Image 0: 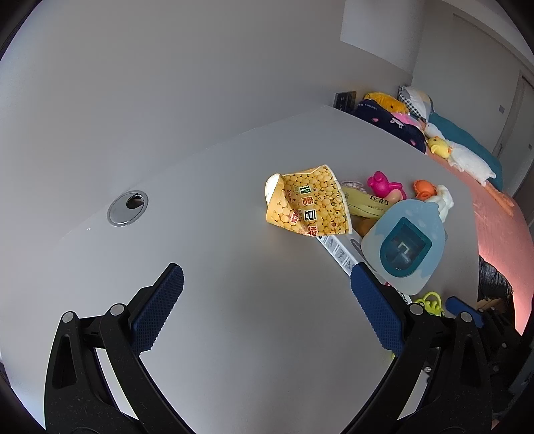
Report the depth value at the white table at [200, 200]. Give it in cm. 24.3 centimeters.
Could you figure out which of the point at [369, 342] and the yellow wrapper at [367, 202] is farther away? The yellow wrapper at [367, 202].
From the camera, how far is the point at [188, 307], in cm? 15.7 centimeters.
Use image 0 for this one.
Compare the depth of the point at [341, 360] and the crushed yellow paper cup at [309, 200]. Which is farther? The crushed yellow paper cup at [309, 200].
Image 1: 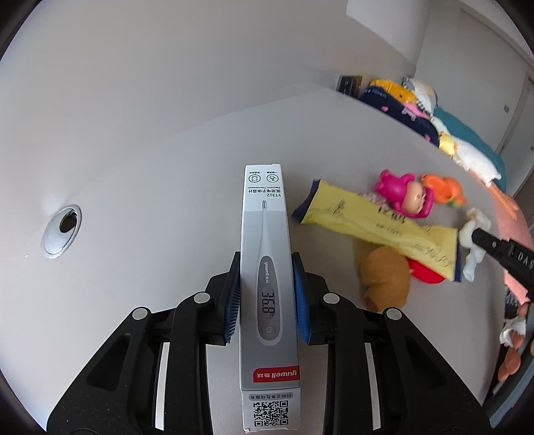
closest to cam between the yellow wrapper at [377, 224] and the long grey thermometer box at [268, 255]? The long grey thermometer box.
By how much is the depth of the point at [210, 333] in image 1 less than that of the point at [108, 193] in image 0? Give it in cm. 15.7 centimeters.
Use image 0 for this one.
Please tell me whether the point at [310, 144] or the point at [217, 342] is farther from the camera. The point at [310, 144].
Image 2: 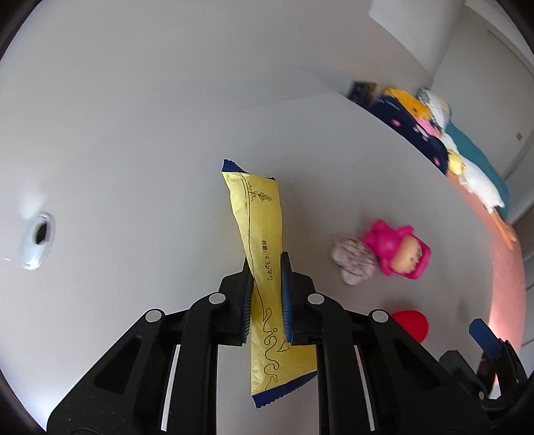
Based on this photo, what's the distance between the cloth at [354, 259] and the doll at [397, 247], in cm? 4.0 centimeters.
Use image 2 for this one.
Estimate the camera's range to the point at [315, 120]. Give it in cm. 28.9 centimeters.
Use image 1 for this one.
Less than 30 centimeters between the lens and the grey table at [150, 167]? Yes.
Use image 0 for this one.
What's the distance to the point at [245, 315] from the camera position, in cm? 15.8 centimeters.
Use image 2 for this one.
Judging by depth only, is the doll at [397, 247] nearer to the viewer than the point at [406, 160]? Yes.
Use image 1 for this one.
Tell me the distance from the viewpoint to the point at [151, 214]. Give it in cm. 15.3 centimeters.
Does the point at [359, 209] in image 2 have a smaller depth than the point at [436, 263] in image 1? No.
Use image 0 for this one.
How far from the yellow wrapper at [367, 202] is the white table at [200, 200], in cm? 19.8 centimeters.
